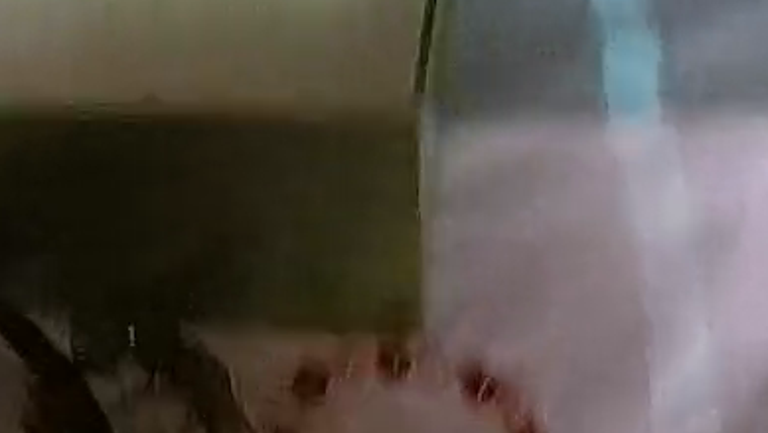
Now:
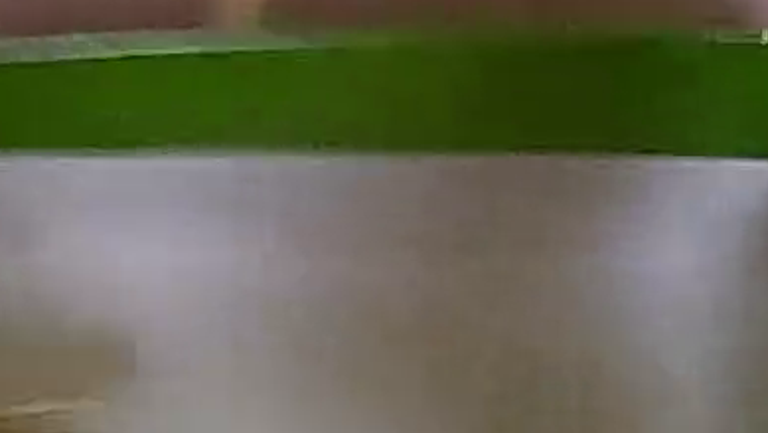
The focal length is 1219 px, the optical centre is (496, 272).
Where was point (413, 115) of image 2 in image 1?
out of view
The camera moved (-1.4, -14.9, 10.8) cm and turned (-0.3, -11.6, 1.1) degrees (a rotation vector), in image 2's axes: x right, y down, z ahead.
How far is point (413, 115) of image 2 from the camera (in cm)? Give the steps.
Match in image 1: out of view, so can't triangulate
Depth ≈ 25.0 cm
